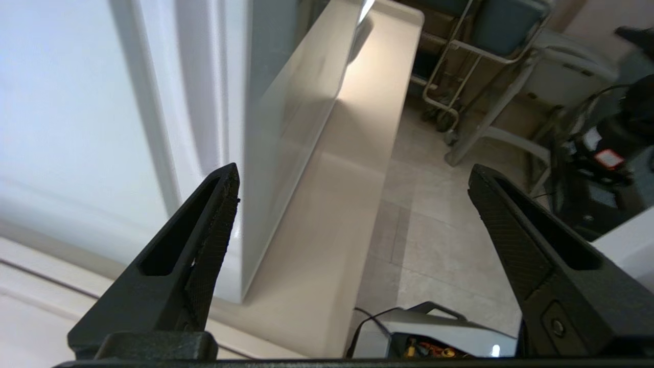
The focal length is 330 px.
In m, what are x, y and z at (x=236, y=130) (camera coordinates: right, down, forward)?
(-0.046, -0.029, 0.167)

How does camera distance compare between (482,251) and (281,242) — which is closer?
(281,242)

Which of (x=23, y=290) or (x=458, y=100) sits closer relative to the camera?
(x=23, y=290)

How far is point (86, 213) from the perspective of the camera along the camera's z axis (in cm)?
26.1

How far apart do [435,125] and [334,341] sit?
204.8 centimetres

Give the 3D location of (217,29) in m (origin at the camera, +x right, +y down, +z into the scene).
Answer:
(-0.045, -0.064, 0.134)

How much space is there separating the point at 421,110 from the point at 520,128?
0.606m

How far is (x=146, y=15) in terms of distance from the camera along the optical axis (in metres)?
0.133

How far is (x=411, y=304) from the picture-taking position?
1.354 m

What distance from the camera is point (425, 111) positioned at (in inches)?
87.03

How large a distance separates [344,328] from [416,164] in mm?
1663

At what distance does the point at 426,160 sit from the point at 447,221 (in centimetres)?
41.3

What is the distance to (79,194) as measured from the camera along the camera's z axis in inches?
9.53

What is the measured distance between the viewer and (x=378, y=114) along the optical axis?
1.844 ft

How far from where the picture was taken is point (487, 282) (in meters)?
1.533

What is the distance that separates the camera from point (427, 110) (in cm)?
221.0

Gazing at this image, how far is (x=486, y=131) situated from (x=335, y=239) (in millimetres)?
1687

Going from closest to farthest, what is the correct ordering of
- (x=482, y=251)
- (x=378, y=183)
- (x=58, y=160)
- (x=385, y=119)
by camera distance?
(x=58, y=160) < (x=378, y=183) < (x=385, y=119) < (x=482, y=251)

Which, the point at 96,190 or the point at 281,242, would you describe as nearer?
the point at 96,190

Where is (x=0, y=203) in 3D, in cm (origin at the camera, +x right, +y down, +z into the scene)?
(-28.6, 1.3, 28.7)

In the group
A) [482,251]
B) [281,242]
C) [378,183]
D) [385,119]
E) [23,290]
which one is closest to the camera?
[23,290]

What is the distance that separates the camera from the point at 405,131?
6.656 feet

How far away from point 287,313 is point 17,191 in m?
0.247
